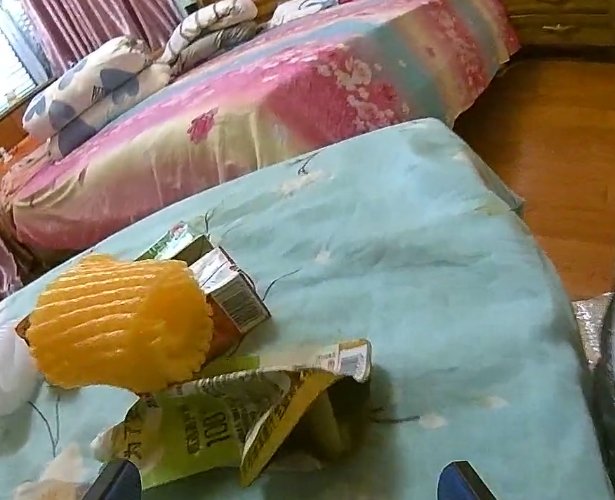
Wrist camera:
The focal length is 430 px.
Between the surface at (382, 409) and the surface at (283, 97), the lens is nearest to the surface at (382, 409).
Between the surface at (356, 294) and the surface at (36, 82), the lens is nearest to the surface at (356, 294).
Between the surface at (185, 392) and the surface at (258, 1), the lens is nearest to the surface at (185, 392).
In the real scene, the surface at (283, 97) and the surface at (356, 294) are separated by 52.0 cm, point to point.
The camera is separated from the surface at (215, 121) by 65.6 cm.
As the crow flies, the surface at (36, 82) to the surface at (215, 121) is 256.0 cm.
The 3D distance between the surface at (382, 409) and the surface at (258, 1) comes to 276.3 cm.
